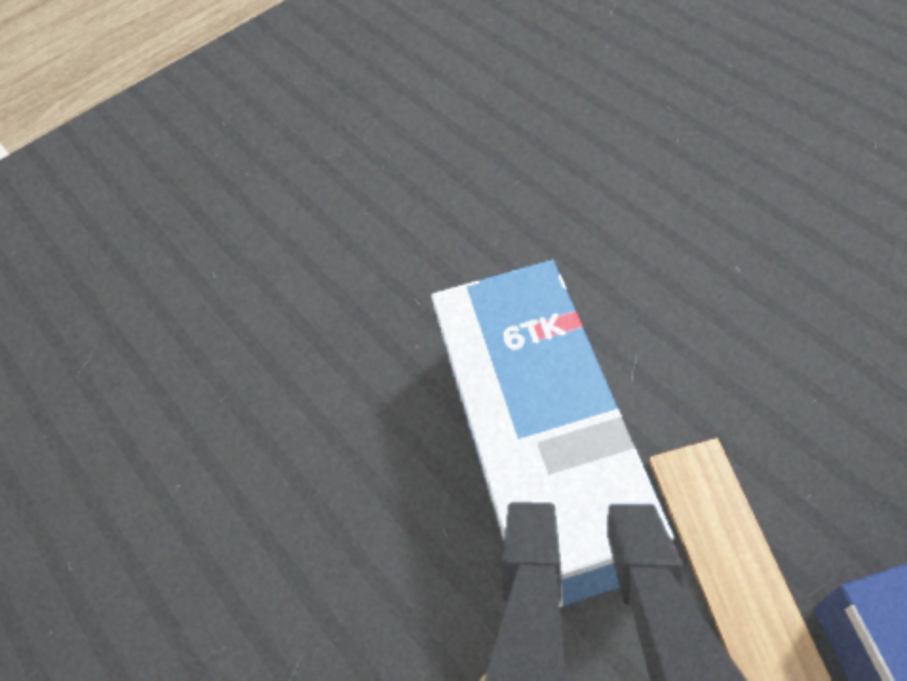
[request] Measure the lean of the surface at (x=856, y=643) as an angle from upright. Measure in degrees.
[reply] 0
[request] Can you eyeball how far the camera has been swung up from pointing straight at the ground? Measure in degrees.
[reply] 33
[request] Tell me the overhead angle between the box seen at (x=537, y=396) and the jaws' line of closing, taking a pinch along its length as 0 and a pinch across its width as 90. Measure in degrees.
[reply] 72
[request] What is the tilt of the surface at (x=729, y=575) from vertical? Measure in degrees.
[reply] 90
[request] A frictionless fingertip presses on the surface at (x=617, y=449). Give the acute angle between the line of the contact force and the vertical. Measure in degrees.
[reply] 0
